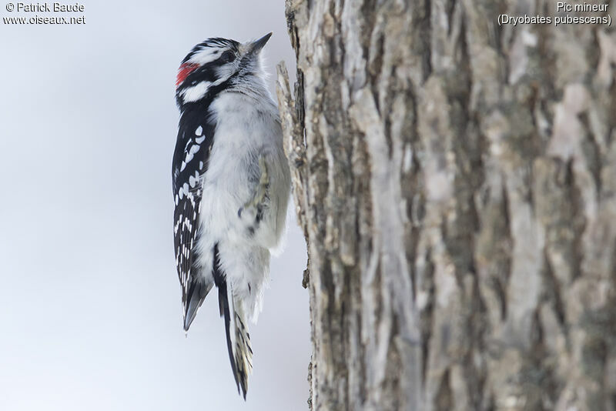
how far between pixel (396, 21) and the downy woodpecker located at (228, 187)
Approx. 14.5cm
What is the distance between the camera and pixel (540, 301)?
Approx. 22.6cm
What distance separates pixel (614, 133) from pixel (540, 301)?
Approx. 4.5cm
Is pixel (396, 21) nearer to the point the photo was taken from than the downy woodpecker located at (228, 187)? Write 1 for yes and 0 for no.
1
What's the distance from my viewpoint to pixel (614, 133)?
Approx. 22.8cm
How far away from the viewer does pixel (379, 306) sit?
Approx. 24.2cm
